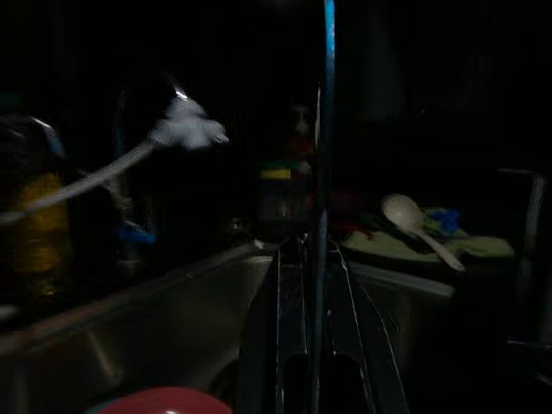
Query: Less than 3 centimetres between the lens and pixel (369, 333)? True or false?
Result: False
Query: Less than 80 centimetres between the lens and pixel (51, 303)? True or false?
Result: True
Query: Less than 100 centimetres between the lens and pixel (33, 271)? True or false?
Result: True
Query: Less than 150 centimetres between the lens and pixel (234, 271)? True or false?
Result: True
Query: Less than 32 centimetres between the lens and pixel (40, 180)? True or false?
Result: False
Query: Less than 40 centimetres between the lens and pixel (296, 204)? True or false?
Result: False
